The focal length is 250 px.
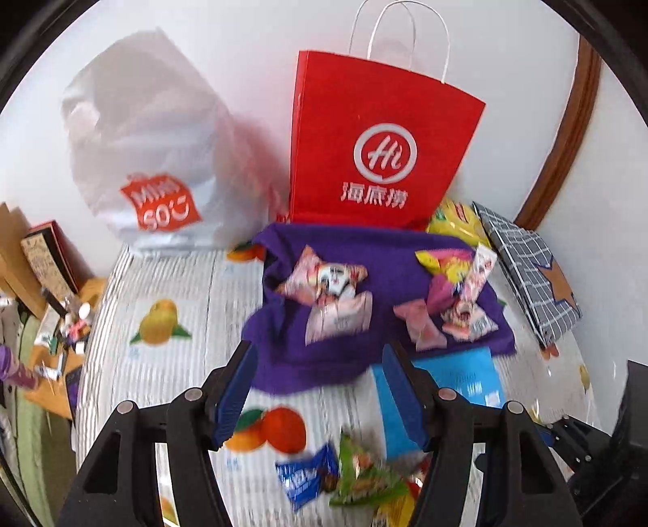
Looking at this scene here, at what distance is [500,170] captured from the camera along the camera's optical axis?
443mm

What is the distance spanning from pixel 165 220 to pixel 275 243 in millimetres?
149

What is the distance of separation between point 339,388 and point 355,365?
0.040m

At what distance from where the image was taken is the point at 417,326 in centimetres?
27.9

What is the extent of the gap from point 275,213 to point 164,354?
0.851 ft

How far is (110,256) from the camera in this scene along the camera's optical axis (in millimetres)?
447

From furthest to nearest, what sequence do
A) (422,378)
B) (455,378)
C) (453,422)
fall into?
(455,378) > (422,378) > (453,422)

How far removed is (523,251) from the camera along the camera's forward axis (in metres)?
0.451

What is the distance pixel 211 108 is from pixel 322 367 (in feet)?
0.932

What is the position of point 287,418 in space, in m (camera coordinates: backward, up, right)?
(-0.221, -0.137, -0.032)

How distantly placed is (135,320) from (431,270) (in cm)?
40.8

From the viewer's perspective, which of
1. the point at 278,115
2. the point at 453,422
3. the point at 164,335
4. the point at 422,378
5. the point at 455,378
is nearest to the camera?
the point at 453,422

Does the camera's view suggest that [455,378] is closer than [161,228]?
Yes

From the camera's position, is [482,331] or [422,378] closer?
[422,378]

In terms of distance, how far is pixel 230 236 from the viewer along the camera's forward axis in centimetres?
32.0

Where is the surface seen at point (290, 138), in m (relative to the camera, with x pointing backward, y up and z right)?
(-0.353, 0.231, -0.047)

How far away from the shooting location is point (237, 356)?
0.329 feet

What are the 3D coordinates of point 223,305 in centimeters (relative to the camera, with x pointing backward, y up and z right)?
(-29.1, -2.9, -11.9)

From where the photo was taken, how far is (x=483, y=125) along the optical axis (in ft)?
1.163

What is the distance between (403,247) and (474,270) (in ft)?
0.429

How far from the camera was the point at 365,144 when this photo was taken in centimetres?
26.7

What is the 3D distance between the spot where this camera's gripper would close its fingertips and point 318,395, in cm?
13.9

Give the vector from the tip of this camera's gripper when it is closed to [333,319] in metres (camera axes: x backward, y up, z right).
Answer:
(-0.125, -0.004, 0.015)

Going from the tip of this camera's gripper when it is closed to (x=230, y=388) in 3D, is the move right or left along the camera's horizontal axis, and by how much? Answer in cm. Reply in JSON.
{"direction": "left", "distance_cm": 3.2}

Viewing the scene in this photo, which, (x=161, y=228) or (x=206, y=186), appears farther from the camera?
(x=161, y=228)

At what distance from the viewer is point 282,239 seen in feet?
1.101

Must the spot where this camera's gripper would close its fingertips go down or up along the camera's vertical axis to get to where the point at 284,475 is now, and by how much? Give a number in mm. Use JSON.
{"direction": "down", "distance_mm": 131}
